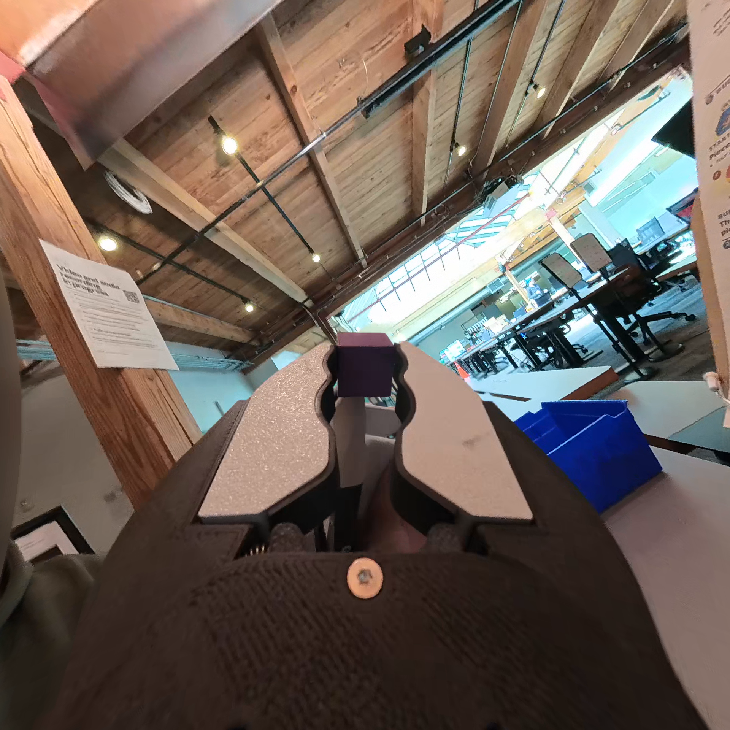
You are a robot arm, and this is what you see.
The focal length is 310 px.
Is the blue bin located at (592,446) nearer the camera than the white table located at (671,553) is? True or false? False.
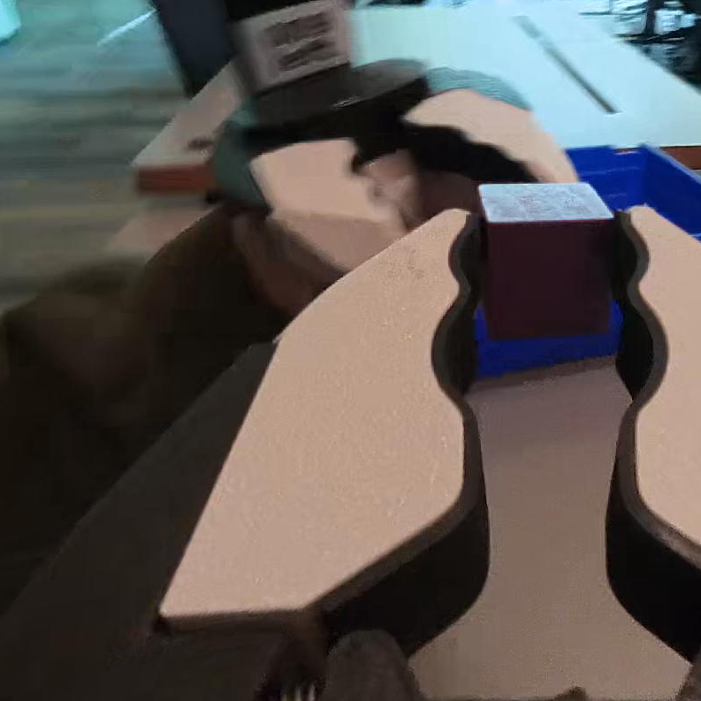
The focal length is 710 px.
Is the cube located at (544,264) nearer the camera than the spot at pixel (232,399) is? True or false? False.
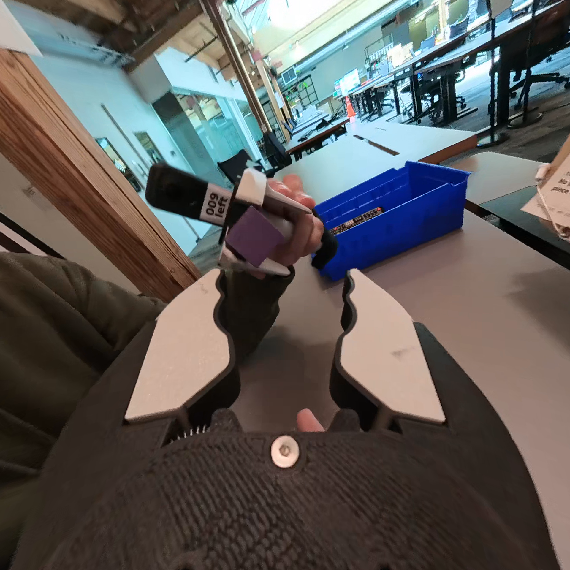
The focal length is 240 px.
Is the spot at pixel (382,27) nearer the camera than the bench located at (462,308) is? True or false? False.
